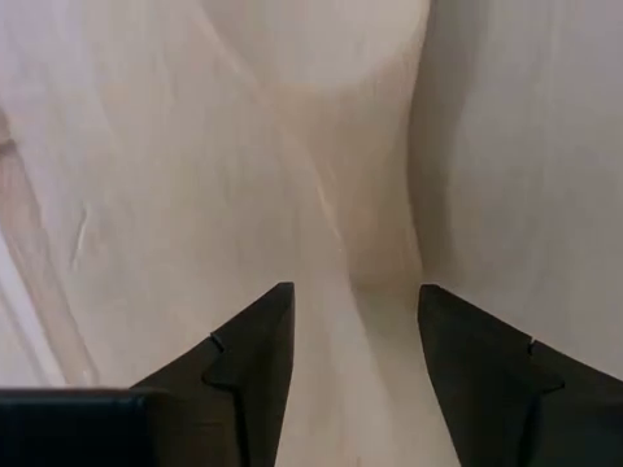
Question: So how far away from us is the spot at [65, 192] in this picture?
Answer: 15.2 cm

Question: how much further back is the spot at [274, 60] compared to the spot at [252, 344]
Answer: 6.1 cm

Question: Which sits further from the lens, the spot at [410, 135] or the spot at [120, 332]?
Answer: the spot at [120, 332]

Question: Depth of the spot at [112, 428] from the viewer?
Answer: 3.5 cm

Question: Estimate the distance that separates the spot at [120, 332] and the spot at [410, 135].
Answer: 13.4 cm

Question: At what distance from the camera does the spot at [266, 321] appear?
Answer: 8.2 cm

